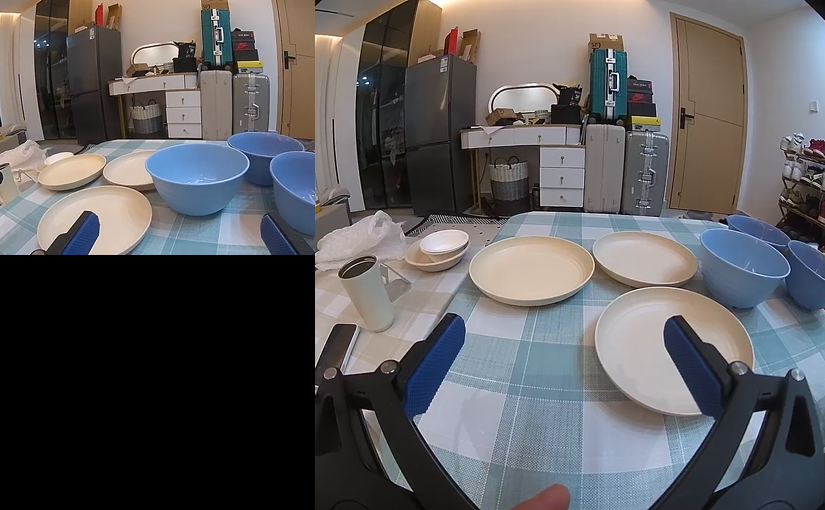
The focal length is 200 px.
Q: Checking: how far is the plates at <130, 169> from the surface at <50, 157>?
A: Roughly 0.52 metres.
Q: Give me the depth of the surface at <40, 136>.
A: The camera is 3.32 metres from the surface at <40, 136>.
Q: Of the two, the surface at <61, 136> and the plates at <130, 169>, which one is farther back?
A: It's the surface at <61, 136>.
